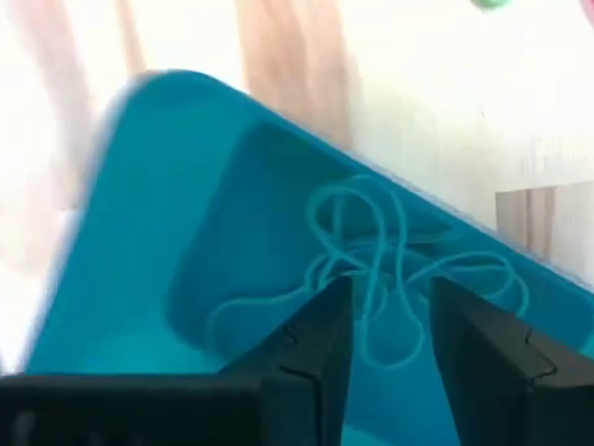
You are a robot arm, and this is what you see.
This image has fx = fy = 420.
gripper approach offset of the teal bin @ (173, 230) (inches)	2
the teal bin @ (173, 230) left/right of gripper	left
